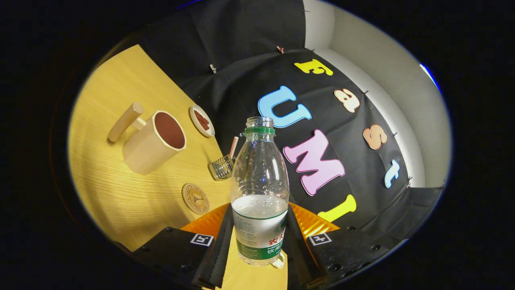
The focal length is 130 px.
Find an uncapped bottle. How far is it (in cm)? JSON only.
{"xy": [260, 189], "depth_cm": 11.4}
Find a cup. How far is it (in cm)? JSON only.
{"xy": [155, 141], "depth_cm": 13.5}
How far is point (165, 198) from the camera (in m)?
0.183
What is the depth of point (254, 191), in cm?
11.4
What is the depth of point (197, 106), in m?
0.631
